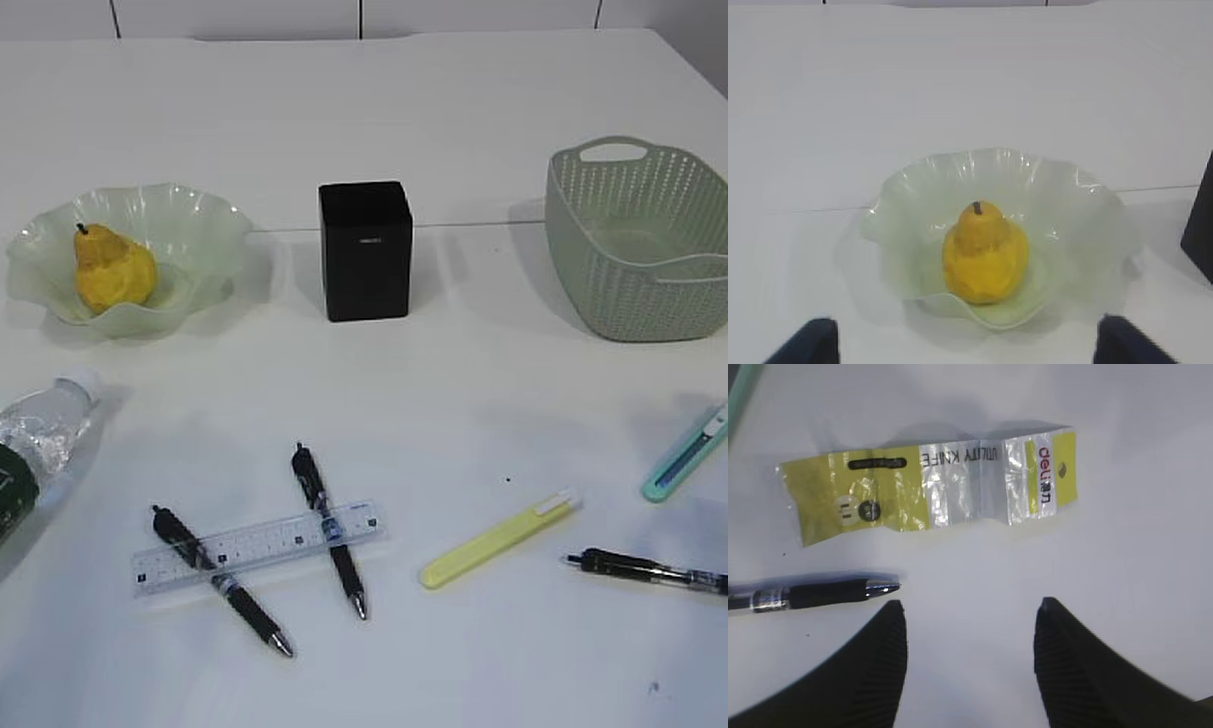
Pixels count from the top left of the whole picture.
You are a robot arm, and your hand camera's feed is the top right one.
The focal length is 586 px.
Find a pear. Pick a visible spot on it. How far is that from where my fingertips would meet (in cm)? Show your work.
Where the fingertips would meet: pixel (966, 358), depth ~ 12.0 cm
Pear: pixel (985, 256), depth ~ 43.0 cm
Ahead = object depth - fingertip depth = 43.0 - 12.0 = 31.0 cm
Right of the fingertips ~ 1.9 cm
Down from the fingertips ~ 0.6 cm
Straight-line distance = sqrt(ahead**2 + right**2 + down**2) = sqrt(31.0**2 + 1.9**2 + 0.6**2) = 31.1 cm
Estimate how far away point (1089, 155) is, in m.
0.662
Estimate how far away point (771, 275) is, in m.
0.488
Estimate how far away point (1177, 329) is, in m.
0.455
